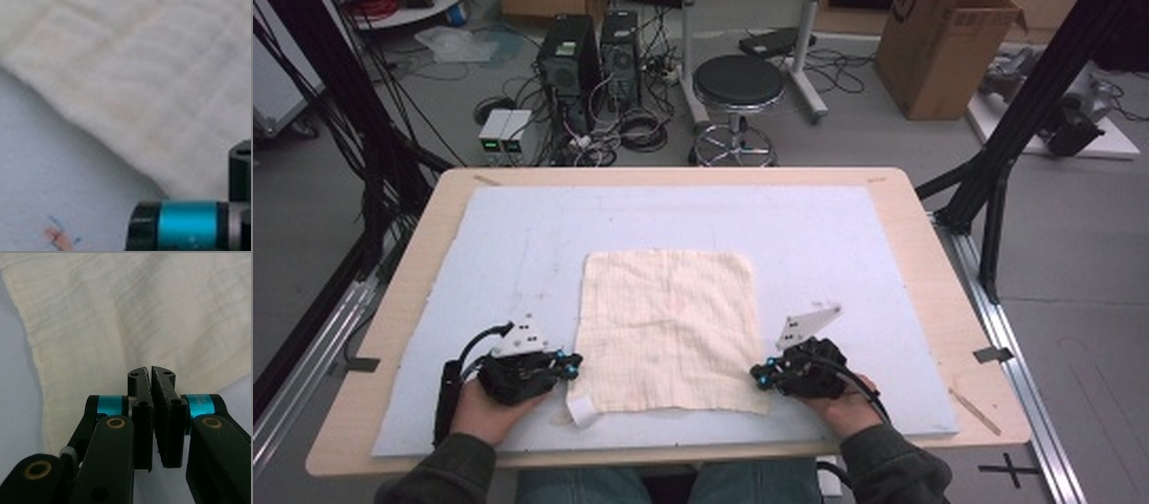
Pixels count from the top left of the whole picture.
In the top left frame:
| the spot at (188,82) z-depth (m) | 0.144 |
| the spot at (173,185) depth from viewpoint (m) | 0.127 |
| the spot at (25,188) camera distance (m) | 0.132 |
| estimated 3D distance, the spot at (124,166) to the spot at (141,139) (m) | 0.009 |
